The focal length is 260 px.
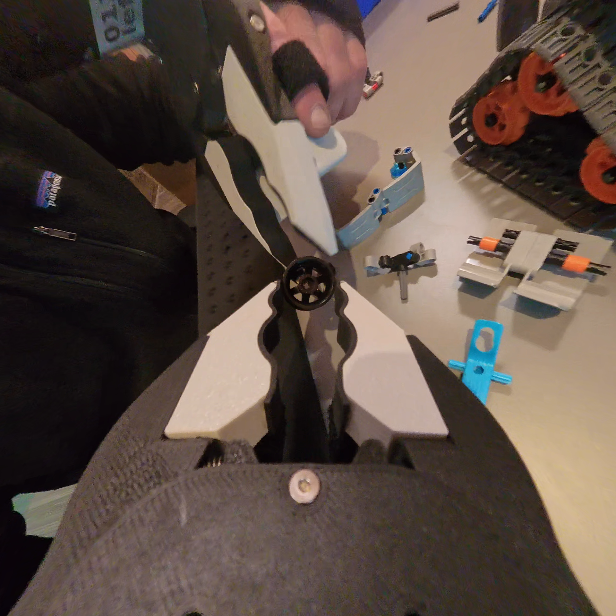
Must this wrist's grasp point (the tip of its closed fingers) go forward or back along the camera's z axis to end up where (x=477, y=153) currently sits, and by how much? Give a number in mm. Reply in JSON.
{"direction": "forward", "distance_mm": 38}

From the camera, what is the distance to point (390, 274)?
0.629 ft

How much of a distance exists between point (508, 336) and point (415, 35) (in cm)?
35.6

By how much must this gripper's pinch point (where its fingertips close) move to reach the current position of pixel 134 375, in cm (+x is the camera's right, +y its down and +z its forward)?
(-18.1, 8.5, 11.6)

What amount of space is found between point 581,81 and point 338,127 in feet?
0.766

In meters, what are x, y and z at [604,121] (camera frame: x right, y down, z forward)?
(0.123, -0.077, 0.107)

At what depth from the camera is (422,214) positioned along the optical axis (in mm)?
199

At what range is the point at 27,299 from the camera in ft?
0.697

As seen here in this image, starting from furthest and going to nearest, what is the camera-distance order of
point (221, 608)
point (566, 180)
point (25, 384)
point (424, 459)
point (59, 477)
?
point (59, 477)
point (25, 384)
point (566, 180)
point (424, 459)
point (221, 608)

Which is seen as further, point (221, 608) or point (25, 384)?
point (25, 384)

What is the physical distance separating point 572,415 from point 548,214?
0.375ft

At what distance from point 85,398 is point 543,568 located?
1.030ft

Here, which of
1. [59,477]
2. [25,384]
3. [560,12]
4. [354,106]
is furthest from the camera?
[59,477]

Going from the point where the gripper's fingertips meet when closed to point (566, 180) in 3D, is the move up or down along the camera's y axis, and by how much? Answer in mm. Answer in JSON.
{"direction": "up", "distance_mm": 59}

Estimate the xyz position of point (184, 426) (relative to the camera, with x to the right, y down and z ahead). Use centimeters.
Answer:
(-3.0, 2.9, 6.4)

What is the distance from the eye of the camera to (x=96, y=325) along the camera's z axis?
243 millimetres

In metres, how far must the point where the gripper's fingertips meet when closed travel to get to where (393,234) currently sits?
0.095

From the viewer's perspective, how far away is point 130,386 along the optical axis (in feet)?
0.879

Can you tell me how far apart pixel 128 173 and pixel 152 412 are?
2586 millimetres

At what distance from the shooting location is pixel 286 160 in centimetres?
12.3

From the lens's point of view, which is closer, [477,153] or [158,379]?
[158,379]

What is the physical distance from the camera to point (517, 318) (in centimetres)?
14.3

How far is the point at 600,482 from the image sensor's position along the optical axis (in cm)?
10.7

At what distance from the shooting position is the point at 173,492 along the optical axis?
4.8cm

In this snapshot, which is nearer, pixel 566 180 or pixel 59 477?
pixel 566 180

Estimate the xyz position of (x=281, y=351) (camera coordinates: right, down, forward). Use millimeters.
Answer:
(-20, 33, 193)

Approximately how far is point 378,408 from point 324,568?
1.39 inches
